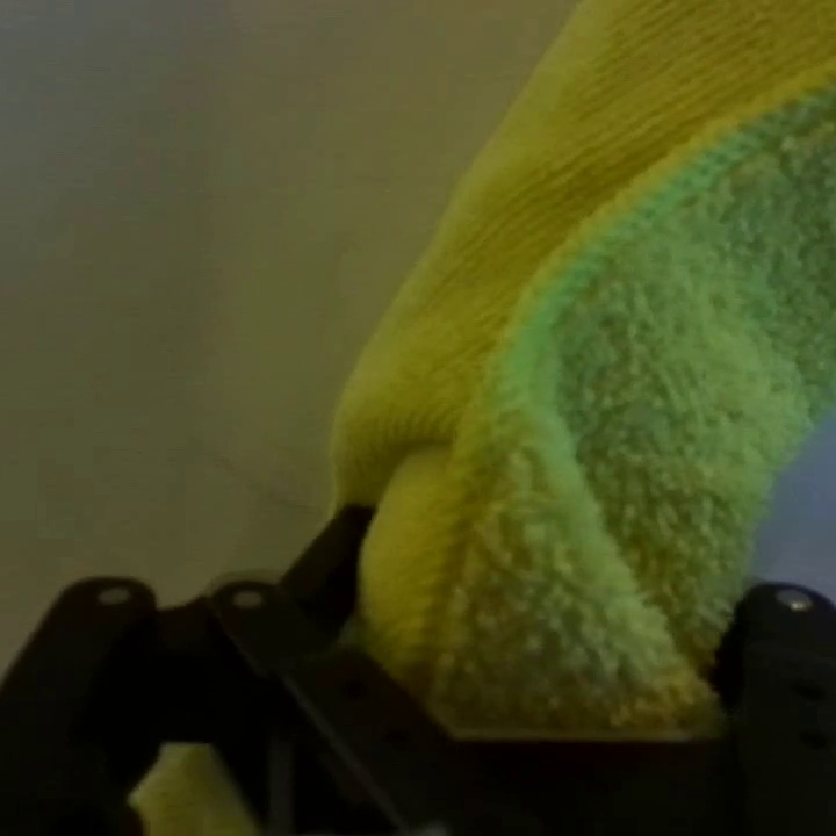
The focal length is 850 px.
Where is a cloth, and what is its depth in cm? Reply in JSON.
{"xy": [718, 195], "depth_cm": 11.6}
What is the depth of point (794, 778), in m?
0.079
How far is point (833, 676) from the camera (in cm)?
9.5
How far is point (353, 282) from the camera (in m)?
0.154
